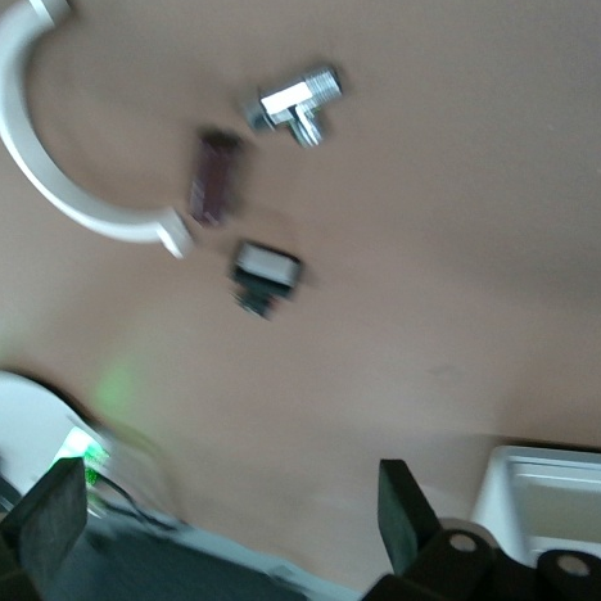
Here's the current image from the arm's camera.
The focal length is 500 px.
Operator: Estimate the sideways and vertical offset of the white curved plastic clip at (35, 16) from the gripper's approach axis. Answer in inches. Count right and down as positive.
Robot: [-5.0, -8.6]
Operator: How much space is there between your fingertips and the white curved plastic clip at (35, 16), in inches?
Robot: 11.5
